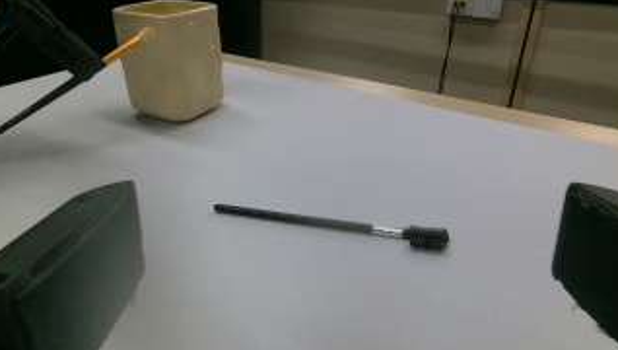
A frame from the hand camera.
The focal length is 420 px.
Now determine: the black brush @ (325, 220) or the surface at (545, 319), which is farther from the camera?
black brush @ (325, 220)
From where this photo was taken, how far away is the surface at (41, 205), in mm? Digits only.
314
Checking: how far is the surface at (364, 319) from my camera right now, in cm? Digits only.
22.3
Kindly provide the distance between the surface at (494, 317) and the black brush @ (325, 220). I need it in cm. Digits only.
11.9
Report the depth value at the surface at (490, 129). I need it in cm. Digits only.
42.9
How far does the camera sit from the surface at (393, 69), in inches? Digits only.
64.2
